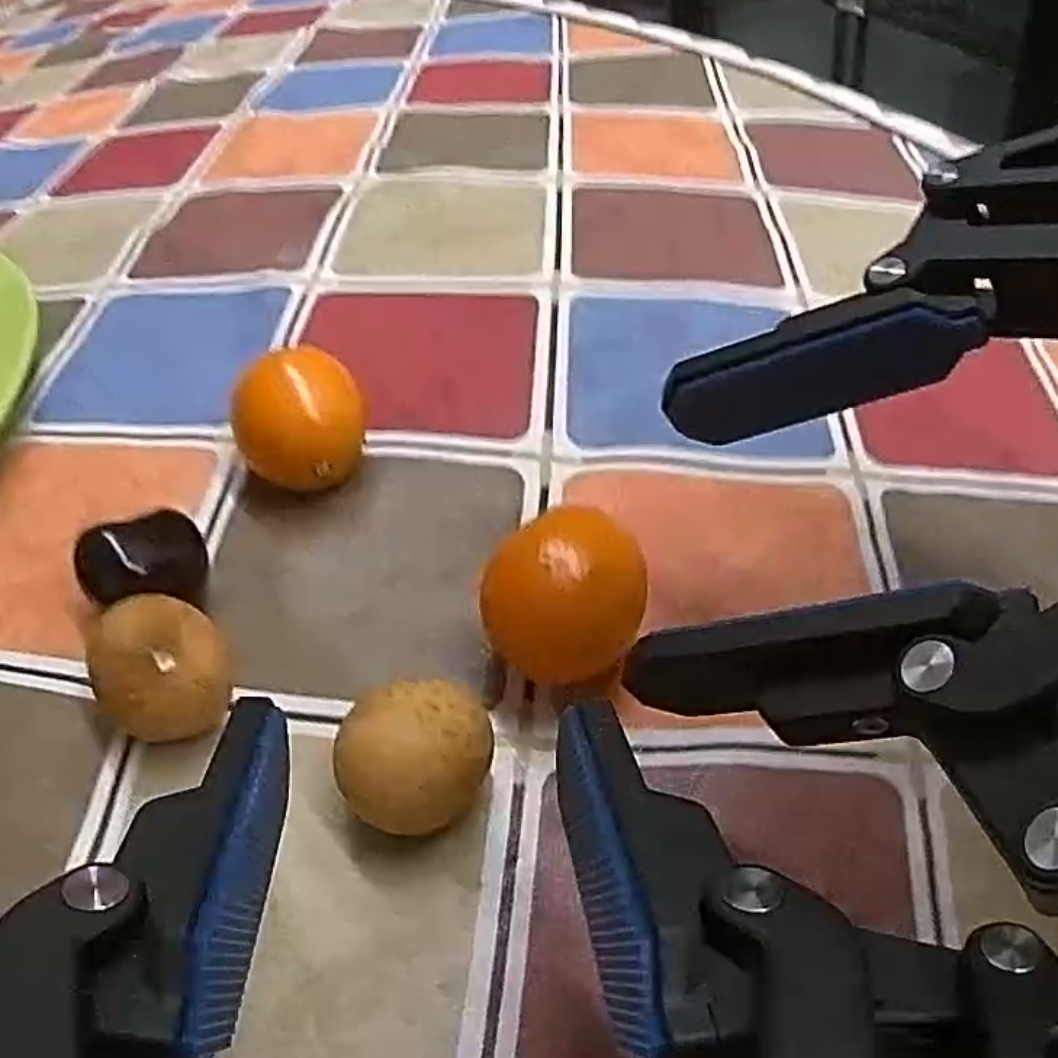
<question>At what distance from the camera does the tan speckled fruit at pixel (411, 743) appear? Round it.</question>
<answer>About 14 centimetres.</answer>
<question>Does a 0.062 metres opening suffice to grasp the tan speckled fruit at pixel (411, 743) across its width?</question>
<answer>Yes.</answer>
